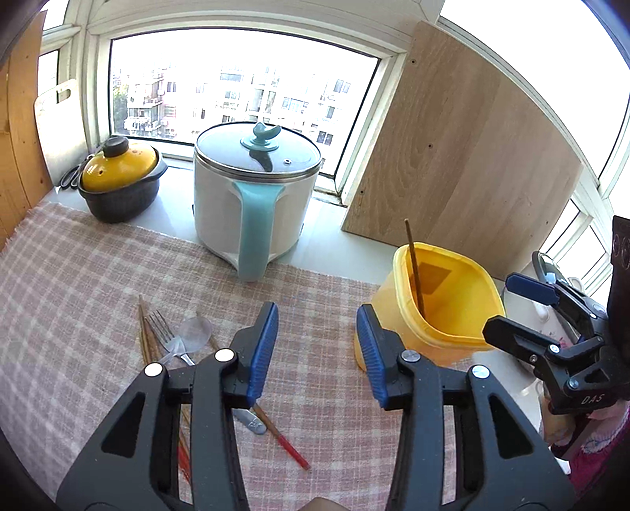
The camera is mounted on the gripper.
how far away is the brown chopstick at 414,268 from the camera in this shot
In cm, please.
23 centimeters
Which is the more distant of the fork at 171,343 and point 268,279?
point 268,279
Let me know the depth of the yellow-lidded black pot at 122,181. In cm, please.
27 centimeters
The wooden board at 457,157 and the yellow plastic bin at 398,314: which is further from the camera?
the wooden board
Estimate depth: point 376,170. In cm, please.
38 centimeters
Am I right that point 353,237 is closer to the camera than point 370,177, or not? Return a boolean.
false
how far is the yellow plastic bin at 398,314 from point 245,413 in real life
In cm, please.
18 centimeters
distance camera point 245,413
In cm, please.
20 centimeters
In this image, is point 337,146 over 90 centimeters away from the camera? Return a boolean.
false
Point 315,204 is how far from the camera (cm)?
49 centimeters
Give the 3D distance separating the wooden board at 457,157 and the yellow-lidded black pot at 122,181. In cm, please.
54 centimeters
